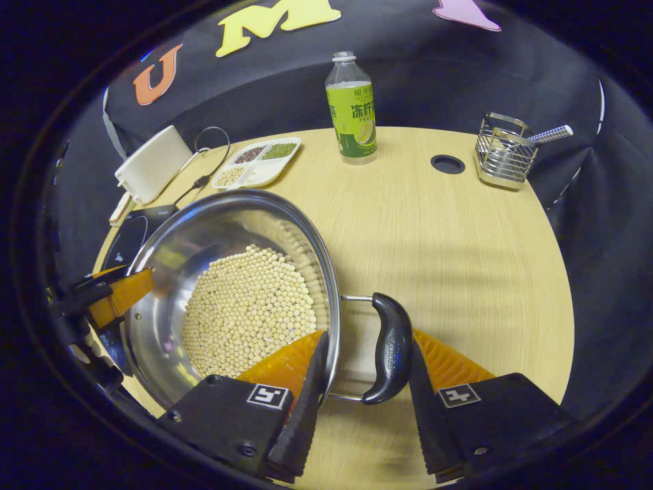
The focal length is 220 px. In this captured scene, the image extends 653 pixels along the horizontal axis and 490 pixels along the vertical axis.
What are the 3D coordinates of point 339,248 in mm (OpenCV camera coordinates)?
(14, 5, 244)

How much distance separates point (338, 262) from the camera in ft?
0.768

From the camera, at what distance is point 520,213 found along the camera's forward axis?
0.207 metres

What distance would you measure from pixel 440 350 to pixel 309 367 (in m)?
0.073

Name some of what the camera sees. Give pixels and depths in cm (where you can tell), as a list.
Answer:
- wire holder (503, 153)
- green-labelled bottle (351, 108): 24.2 cm

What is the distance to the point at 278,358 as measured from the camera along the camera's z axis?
10.4 centimetres

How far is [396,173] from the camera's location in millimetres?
301

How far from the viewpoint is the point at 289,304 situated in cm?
20.0

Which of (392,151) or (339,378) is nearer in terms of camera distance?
(339,378)

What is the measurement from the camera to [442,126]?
435 millimetres

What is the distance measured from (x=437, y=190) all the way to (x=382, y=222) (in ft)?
0.332

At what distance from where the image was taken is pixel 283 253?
0.737ft

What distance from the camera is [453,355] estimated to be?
0.088 metres

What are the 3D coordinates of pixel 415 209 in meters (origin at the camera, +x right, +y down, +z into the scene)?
(0.110, -0.050, 0.251)

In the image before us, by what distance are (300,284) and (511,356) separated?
22.4cm

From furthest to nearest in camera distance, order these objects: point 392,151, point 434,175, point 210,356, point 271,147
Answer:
point 271,147 > point 392,151 > point 434,175 > point 210,356

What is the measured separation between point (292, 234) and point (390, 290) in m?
0.110

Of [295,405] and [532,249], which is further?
[532,249]
